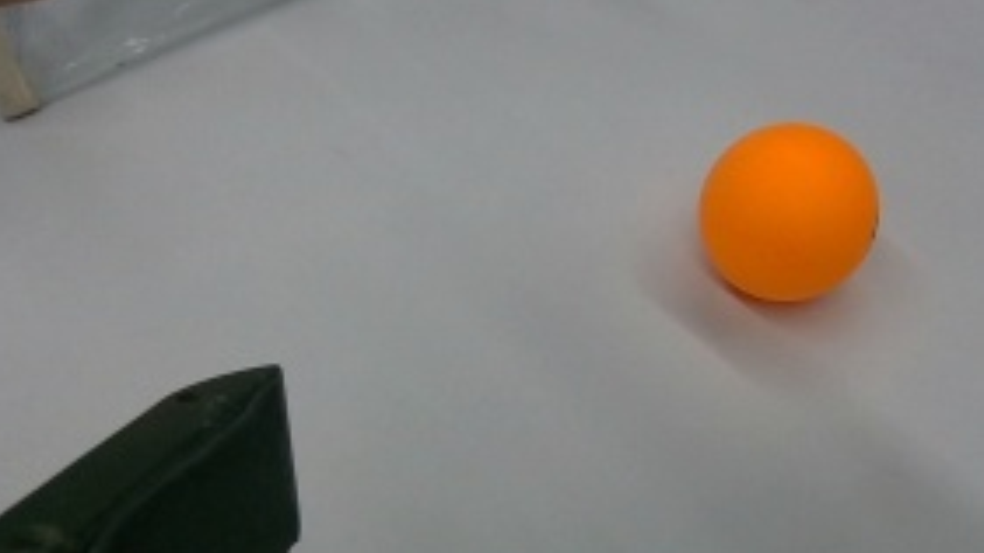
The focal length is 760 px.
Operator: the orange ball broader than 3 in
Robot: no
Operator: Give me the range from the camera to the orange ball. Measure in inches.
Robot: 6 in
